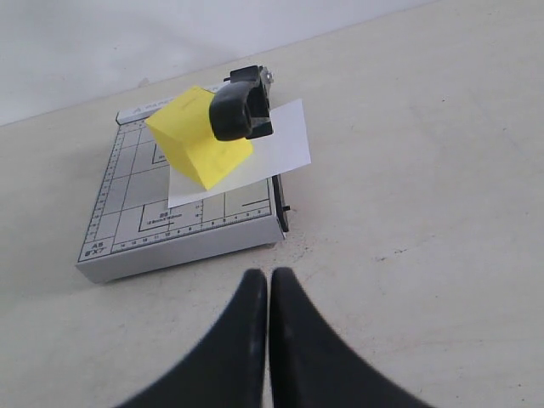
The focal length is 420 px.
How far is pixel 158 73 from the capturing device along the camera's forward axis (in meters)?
0.63

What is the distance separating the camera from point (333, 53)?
1.829 feet

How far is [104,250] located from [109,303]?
4.7 centimetres

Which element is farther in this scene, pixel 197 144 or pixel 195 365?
pixel 197 144

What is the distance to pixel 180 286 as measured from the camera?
35.5 centimetres

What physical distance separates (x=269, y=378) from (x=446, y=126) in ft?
0.92

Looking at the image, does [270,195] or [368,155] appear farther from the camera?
[368,155]

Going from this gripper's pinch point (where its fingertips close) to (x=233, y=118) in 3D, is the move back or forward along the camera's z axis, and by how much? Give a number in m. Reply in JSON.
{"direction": "forward", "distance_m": 0.073}

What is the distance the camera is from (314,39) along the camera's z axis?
599mm

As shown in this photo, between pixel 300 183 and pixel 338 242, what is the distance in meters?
0.08

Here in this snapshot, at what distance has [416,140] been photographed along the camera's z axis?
1.313 ft

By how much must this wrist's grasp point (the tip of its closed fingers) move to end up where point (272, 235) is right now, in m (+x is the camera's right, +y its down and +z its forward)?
(0.002, 0.009, 0.226)

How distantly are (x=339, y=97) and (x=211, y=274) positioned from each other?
25.5 centimetres

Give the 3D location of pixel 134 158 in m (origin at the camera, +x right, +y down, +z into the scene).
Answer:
(-0.143, -0.029, 0.441)

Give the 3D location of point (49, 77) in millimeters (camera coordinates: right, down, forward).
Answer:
(-328, -161, 628)

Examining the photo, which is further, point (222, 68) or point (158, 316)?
point (222, 68)

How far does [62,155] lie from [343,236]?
1.351 ft

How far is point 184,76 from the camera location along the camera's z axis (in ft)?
2.07

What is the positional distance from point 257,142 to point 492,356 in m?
0.25

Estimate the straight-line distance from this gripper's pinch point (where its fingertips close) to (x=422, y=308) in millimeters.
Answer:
203

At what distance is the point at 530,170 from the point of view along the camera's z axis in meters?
0.34

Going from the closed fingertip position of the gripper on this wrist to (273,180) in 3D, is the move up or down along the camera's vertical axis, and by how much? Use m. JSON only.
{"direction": "up", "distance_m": 0.037}

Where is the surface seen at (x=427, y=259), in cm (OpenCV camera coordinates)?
(11.6, 5.4, 31.1)

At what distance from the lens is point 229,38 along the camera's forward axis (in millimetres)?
599

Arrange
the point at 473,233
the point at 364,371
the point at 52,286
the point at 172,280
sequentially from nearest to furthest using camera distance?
the point at 364,371
the point at 473,233
the point at 172,280
the point at 52,286

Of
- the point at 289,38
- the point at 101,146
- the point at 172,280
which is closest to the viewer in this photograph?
the point at 172,280

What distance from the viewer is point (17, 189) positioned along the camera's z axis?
1.756 ft
